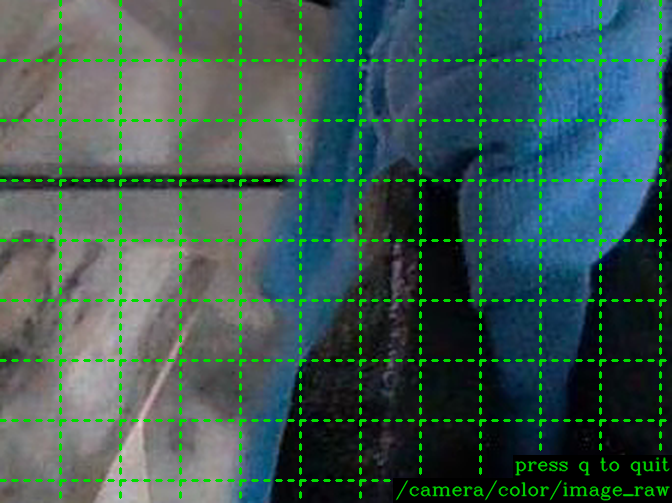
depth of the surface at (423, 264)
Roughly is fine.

6 cm.

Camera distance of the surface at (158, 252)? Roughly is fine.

89 cm.

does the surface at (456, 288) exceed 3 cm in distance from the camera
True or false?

True.

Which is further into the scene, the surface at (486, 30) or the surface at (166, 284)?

The surface at (166, 284).

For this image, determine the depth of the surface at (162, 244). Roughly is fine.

89 cm.

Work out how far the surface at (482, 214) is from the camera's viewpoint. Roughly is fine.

6 cm.

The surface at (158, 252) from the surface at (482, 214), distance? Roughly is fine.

85 cm.

